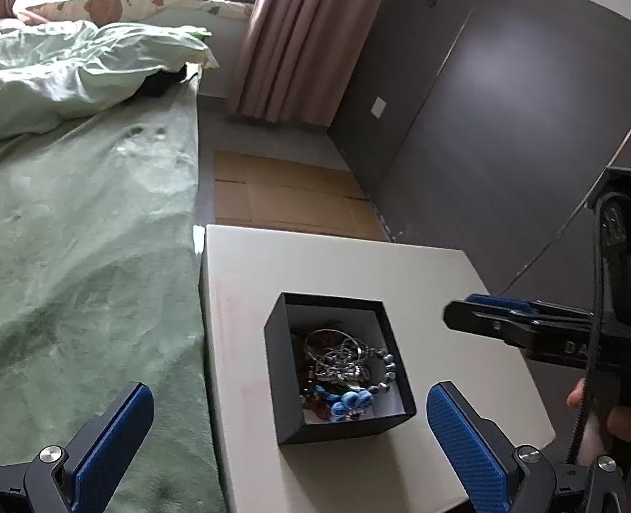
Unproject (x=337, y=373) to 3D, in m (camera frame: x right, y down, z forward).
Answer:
(0.020, 0.097, 0.259)

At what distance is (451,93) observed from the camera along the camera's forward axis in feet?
3.284

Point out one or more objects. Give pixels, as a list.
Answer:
- table [472,286]

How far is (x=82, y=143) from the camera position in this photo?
0.410m

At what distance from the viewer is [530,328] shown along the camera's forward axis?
5.22 inches

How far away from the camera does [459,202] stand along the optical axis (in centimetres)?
99.0

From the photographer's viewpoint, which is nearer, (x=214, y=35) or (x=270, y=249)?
(x=270, y=249)

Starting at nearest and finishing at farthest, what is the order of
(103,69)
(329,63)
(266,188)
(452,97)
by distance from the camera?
(103,69) < (452,97) < (266,188) < (329,63)

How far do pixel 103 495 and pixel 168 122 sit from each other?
2.038 ft

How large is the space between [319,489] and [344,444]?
49 mm

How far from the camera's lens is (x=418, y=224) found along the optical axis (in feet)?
3.827

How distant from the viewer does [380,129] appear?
1.395 metres

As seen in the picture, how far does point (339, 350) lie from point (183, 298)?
0.159 meters

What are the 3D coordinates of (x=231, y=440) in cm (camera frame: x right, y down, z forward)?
(-6.3, 14.2, 21.9)

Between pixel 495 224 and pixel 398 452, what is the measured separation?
0.793 meters

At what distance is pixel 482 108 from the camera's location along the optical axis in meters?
0.880

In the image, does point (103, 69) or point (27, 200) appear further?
point (103, 69)

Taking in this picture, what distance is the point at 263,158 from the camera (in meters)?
1.434
